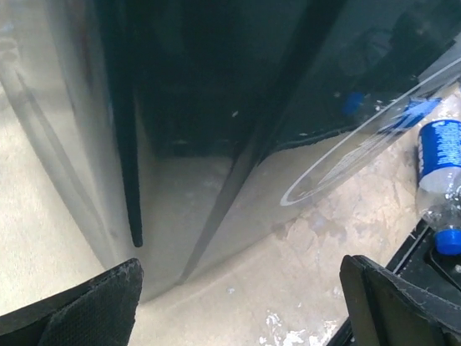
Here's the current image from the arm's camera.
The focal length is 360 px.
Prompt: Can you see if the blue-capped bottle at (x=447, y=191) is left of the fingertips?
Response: no

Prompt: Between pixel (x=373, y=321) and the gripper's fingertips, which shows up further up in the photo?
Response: the gripper's fingertips

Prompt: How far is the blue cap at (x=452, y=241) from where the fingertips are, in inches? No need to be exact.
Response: around 13 inches

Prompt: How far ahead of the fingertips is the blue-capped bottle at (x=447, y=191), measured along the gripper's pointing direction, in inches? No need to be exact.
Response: around 8 inches

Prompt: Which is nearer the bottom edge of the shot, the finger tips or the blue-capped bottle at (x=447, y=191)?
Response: the finger tips

